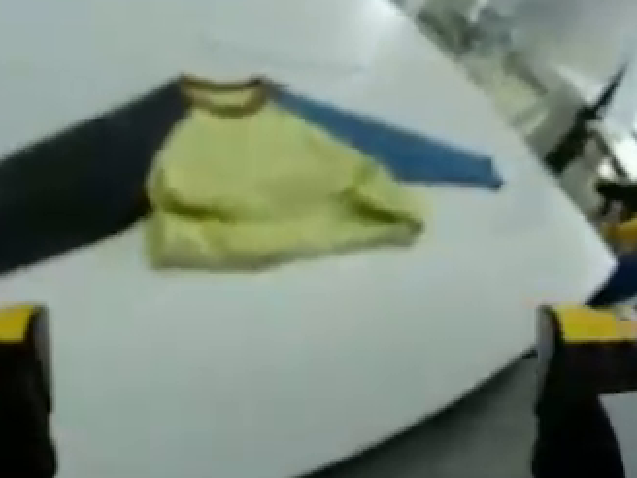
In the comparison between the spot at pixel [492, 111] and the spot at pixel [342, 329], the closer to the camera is the spot at pixel [342, 329].
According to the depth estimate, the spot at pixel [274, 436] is 30.3 cm from the camera.
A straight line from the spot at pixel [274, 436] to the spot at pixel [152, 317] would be 13.5 cm long.
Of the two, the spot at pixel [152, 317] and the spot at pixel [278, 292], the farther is the spot at pixel [278, 292].
